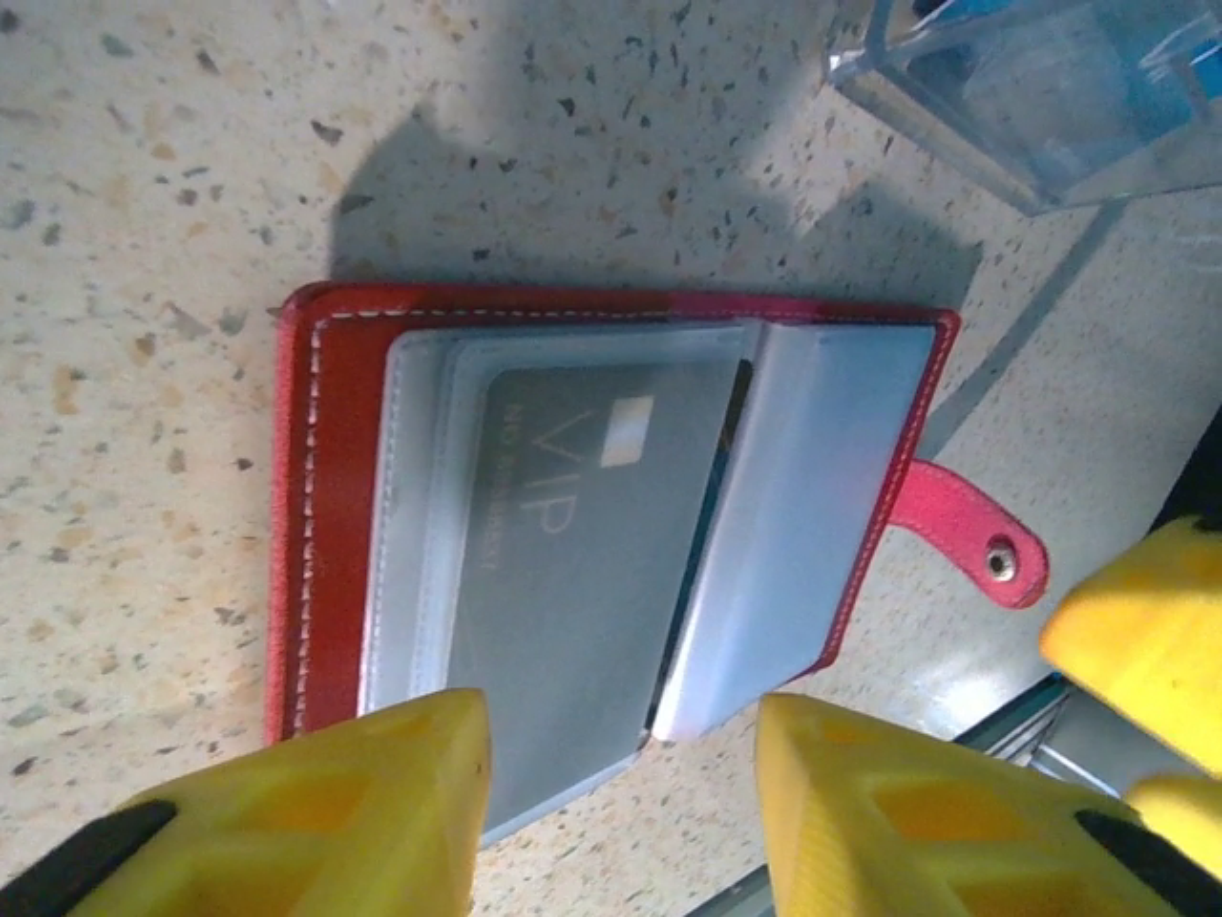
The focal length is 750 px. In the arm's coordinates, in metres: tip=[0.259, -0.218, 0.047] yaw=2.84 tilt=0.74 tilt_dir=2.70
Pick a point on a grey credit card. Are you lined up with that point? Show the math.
Grey credit card: at (596, 453)
Where the gripper would land if lowered vertically: (501, 616)
Error right in the picture ~ 0.018 m
Error up in the picture ~ 0.021 m
Picture right, in the arm's axes = (cos(yaw), sin(yaw)) = (cos(2.84), sin(2.84)) = (-0.955, 0.297)
Picture up, in the arm's axes = (-sin(yaw), cos(yaw)) = (-0.297, -0.955)
Move = error right * picture right + error up * picture up = 0.018 * (-0.955, 0.297) + 0.021 * (-0.297, -0.955) = (-0.023, -0.015) m
Goal = tip + move = (0.259, -0.218) + (-0.023, -0.015) = (0.236, -0.233) m
Distance to move = sqrt((-0.023)**2 + (-0.015)**2) = 0.027 m
Lined up (within 0.02 m)? 0.027 >= 0.02, so no
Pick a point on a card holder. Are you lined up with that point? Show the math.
Card holder: at (392, 371)
Where the gripper would land if lowered vertically: (501, 616)
Error right in the picture ~ -0.009 m
Error up in the picture ~ 0.042 m
Picture right, in the arm's axes = (cos(yaw), sin(yaw)) = (cos(2.84), sin(2.84)) = (-0.955, 0.297)
Picture up, in the arm's axes = (-sin(yaw), cos(yaw)) = (-0.297, -0.955)
Move = error right * picture right + error up * picture up = -0.009 * (-0.955, 0.297) + 0.042 * (-0.297, -0.955) = (-0.004, -0.043) m
Goal = tip + move = (0.259, -0.218) + (-0.004, -0.043) = (0.255, -0.261) m
Distance to move = sqrt((-0.004)**2 + (-0.043)**2) = 0.043 m
Lined up (within 0.02 m)? 0.043 >= 0.02, so no
